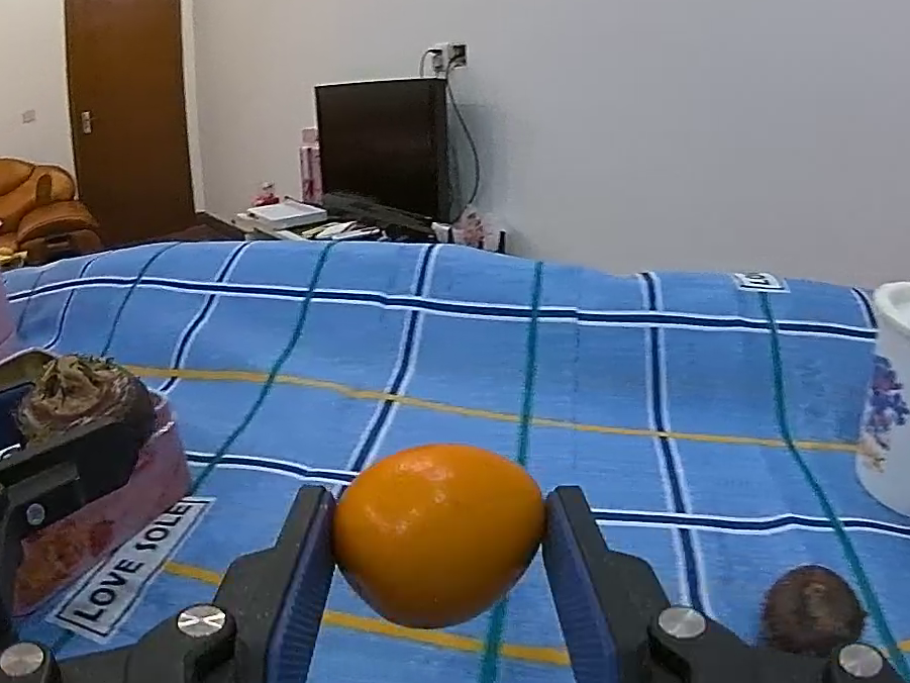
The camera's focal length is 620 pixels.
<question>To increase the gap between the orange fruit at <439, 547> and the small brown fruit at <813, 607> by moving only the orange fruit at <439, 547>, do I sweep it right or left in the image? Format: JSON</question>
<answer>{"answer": "left"}</answer>
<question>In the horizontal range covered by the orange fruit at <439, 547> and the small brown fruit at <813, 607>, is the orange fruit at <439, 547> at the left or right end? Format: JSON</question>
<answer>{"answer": "left"}</answer>
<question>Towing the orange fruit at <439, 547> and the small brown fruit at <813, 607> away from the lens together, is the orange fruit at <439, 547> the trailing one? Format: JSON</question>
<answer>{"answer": "yes"}</answer>
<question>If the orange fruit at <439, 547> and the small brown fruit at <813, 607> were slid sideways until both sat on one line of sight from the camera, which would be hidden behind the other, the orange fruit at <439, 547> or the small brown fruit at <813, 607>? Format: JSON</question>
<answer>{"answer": "the small brown fruit"}</answer>
